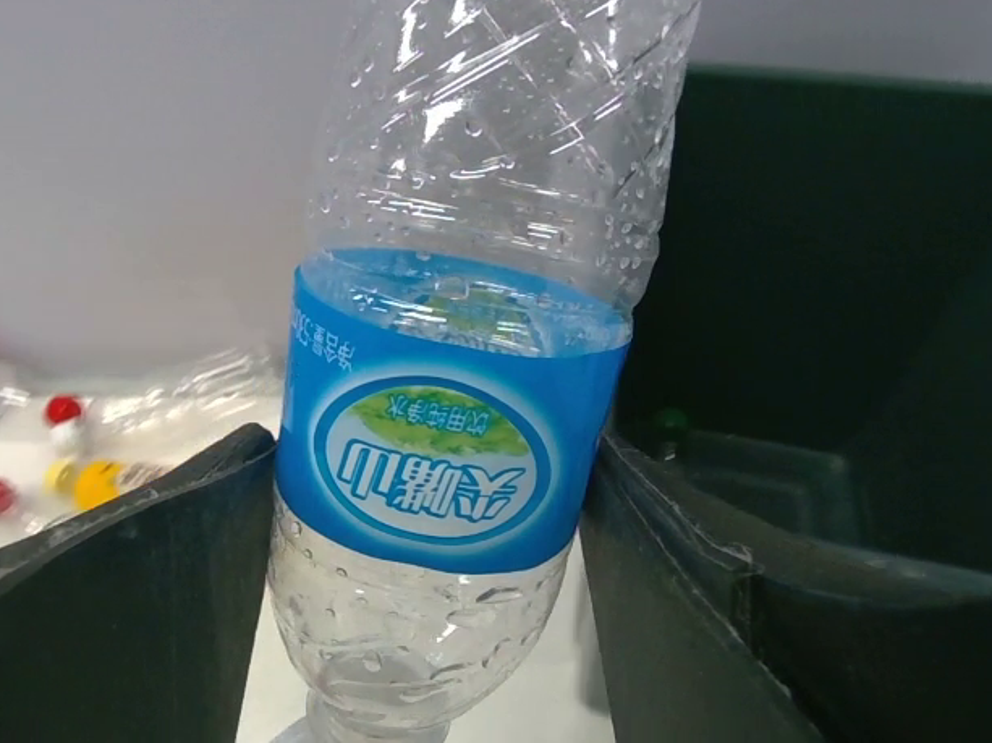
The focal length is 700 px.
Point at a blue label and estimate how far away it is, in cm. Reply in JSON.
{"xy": [440, 431], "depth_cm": 10.5}
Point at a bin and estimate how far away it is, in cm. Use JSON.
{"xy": [850, 377], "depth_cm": 53.8}
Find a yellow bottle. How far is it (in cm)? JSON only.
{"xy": [93, 483], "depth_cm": 58.8}
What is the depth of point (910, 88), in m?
0.391
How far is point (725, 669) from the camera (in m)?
0.071
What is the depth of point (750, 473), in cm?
60.8
